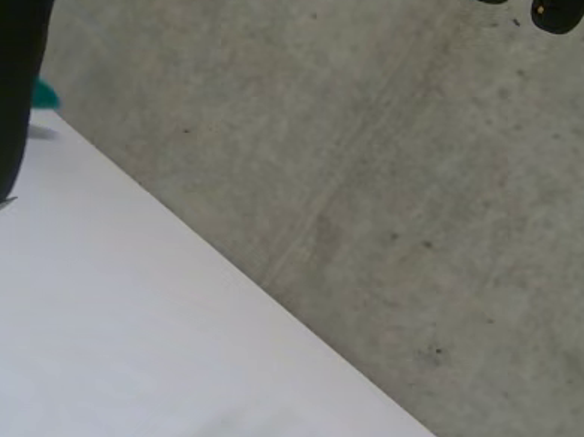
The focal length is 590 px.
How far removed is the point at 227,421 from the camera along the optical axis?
0.471m

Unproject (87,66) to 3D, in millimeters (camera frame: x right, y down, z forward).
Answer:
(-299, -224, 854)

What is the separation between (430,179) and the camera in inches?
26.05

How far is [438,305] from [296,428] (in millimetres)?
232

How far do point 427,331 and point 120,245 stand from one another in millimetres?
348

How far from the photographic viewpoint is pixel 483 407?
2.123 feet

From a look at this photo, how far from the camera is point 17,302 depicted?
448 millimetres

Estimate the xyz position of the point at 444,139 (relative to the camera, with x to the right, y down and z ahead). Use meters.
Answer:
(0.172, -0.090, 0.654)

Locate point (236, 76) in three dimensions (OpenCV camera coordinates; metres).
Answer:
(-0.072, -0.185, 0.756)

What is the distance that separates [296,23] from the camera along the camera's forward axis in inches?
28.39

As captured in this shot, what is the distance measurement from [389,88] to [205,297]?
1.032ft

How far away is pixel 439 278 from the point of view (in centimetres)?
66.2

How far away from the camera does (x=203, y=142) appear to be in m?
0.778

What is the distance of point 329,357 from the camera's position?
2.246 feet

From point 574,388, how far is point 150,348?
16.81 inches

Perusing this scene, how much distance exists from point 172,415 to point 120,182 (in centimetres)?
42.2

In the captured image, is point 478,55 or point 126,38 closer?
point 478,55

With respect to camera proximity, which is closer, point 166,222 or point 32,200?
point 32,200

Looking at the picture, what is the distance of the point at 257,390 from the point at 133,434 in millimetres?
153

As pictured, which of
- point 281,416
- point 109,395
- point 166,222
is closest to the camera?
point 109,395

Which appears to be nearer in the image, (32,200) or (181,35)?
(32,200)

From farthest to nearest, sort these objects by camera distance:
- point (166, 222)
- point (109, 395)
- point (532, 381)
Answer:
point (166, 222) → point (532, 381) → point (109, 395)

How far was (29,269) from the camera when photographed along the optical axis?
49.2cm
